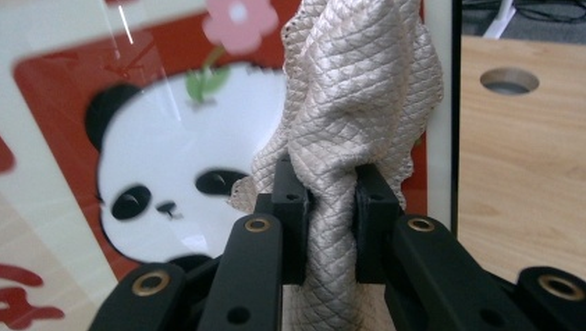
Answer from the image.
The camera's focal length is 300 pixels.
Relative to the camera, the point at (359, 35) sits at a depth of 7 cm.
Relative to the camera, the point at (288, 17) sits at a depth of 7 cm.
Relative to the camera, the point at (212, 56) sits at a depth of 9 cm.
Relative to the camera, the beige quilted cloth located at (352, 103) sits at a depth of 8 cm.
Relative to the camera, the point at (263, 160) sits at a depth of 9 cm.
Relative to the camera, the point at (462, 113) sits at a depth of 28 cm.
The point at (359, 35) and the point at (212, 56) sit about 5 cm from each other.
